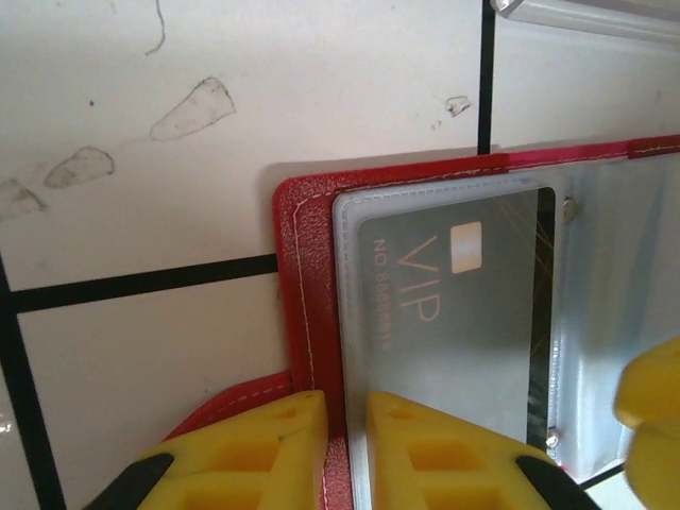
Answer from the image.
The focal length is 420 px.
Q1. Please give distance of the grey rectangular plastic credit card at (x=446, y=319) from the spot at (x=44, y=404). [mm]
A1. Straight line: 82 millimeters.

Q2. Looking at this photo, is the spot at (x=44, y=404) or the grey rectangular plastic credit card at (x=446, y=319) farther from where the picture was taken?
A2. The more distant is the grey rectangular plastic credit card at (x=446, y=319).

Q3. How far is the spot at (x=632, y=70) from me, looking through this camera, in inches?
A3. The camera is 5 inches from the spot at (x=632, y=70).

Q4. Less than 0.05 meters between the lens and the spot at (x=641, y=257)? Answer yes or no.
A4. no

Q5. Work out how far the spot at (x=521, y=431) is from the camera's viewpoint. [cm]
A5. It's about 12 centimeters away.

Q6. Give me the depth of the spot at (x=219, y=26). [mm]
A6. 72 millimeters, roughly.

